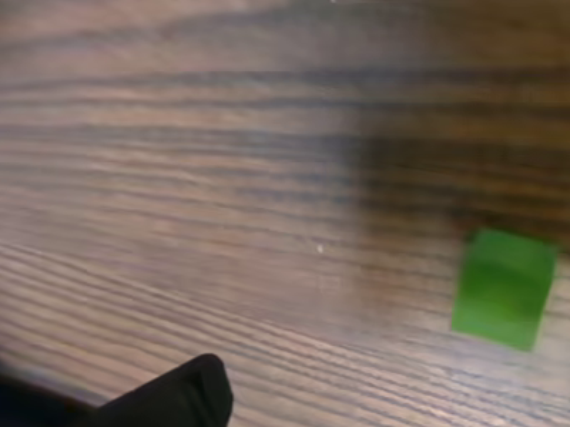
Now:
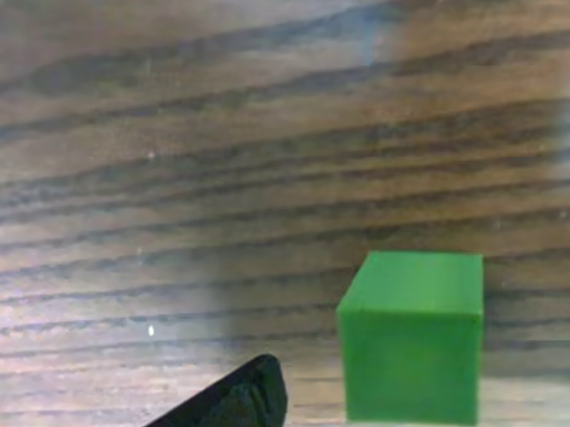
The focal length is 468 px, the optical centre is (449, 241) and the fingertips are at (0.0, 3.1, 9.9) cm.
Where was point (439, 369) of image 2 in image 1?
[516, 309]
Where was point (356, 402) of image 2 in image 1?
[457, 318]
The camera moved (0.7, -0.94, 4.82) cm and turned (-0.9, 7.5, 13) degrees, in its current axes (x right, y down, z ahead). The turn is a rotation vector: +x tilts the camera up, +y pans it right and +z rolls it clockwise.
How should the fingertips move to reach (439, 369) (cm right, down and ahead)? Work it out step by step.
Match in image 1: (516, 309)
Lens distortion: small
Without the rotation = (516, 309) rotated by (0.9, -7.5, -13) degrees = (467, 291)
Shift in y = 291 − 369 = -78 px
Pixels from centre = 291 − 241 = 50 px
Depth = (focal length × move down − pixels from centre × move ahead) / shift = (468 × (-0.94) − 50 × 4.82) / (-78) = (-439.92 − 241) / (-78) = -680.92 / (-78) = 8.7 cm
Right of the camera = (x − centre x) × depth / focal length = (439 − 449) × 8.7 / 468 = -0.2 cm
Down from the camera = (y − centre y) × depth / focal length = (369 − 241) × 8.7 / 468 = 2.4 cm
From the fingertips = (right, down, depth) − fingertips = (-0.2, 2.4, 8.7) − (0.0, 3.1, 9.9) = (-0.2, -0.7, -1.2) cm
Would closing now pinch that exact spot? maybe
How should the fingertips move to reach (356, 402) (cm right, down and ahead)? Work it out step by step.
Match in image 1: (457, 318)
Lens distortion: small
Without the rotation = (457, 318) rotated by (0.9, -7.5, -13) degrees = (412, 314)
Shift in y = 314 − 402 = -88 px
Pixels from centre = 314 − 241 = 73 px
Depth = (focal length × move down − pixels from centre × move ahead) / shift = (468 × (-0.94) − 73 × 4.82) / (-88) = (-439.92 − 351.86) / (-88) = -791.78 / (-88) = 9.0 cm
Right of the camera = (x − centre x) × depth / focal length = (356 − 449) × 9.0 / 468 = -1.8 cm
Down from the camera = (y − centre y) × depth / focal length = (402 − 241) × 9.0 / 468 = 3.1 cm
From the fingertips = (right, down, depth) − fingertips = (-1.8, 3.1, 9.0) − (0.0, 3.1, 9.9) = (-1.8, 0.0, -0.9) cm
Would closing now pinch that exact spot? yes
